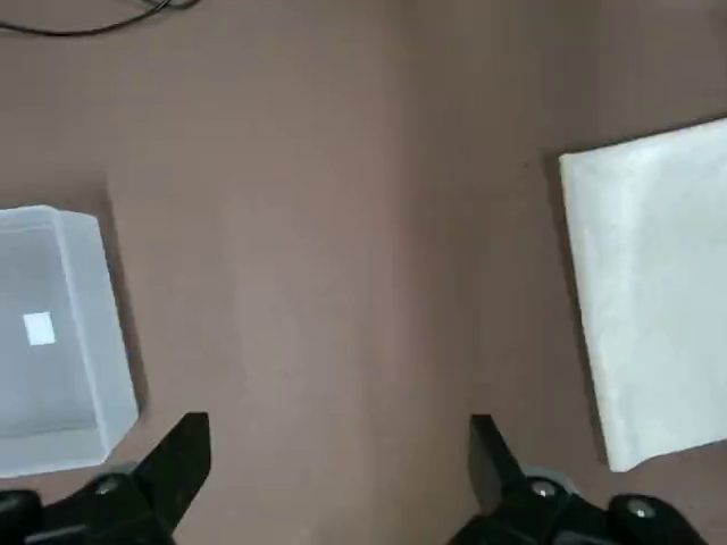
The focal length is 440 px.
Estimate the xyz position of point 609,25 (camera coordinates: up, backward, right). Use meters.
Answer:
(0.343, -0.591, 0.330)

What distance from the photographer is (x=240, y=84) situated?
58.7 cm

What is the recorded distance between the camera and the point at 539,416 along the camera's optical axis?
0.65m

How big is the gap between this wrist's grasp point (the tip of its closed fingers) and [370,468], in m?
0.55

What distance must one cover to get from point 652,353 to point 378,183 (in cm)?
47.1

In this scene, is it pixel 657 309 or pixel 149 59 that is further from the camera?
pixel 657 309

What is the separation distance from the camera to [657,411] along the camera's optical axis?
0.65 metres

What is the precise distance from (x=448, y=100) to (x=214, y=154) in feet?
1.07

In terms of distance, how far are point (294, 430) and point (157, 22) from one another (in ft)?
1.94

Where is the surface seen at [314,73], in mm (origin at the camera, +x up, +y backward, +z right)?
(276, -588, -69)

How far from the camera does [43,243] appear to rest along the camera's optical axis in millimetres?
600

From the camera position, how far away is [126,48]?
1.898 ft

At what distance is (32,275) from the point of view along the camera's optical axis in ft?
1.98

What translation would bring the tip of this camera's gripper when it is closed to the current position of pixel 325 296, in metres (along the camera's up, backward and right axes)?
(0.025, -0.467, -0.048)

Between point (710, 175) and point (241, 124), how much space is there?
656mm

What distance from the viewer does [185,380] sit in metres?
0.63

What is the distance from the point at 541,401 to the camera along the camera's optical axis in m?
0.65

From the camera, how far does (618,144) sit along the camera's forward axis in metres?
0.60

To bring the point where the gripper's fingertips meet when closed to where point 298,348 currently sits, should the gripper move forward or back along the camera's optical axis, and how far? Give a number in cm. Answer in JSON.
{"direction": "forward", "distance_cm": 47.5}

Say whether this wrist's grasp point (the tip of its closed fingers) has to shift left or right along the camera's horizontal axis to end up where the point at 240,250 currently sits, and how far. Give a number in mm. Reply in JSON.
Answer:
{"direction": "left", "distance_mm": 166}

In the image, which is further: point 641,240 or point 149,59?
point 641,240

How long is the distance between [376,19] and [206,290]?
1.423 ft

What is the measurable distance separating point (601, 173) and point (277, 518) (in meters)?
0.69

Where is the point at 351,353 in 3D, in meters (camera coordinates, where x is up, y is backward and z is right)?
(-0.107, -0.634, -0.020)

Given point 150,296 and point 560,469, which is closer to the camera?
point 150,296
